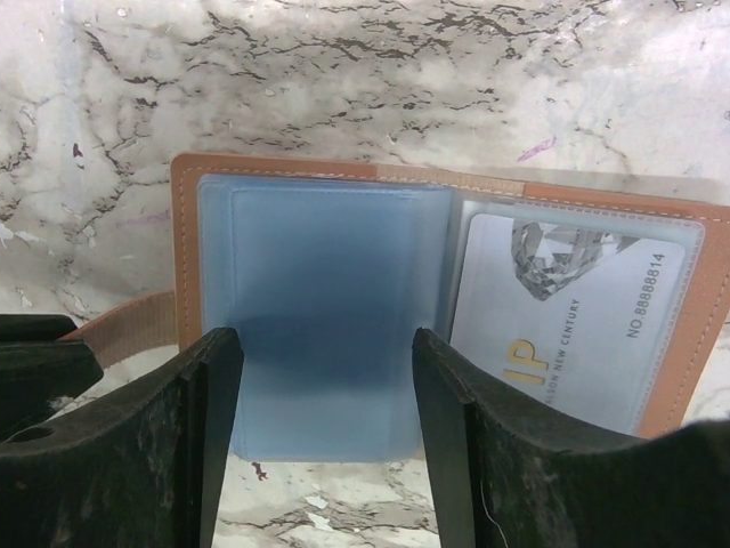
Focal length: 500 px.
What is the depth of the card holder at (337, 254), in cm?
14.7
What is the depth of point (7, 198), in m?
0.172
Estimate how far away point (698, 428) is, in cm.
3.4
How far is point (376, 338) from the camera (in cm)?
15.2
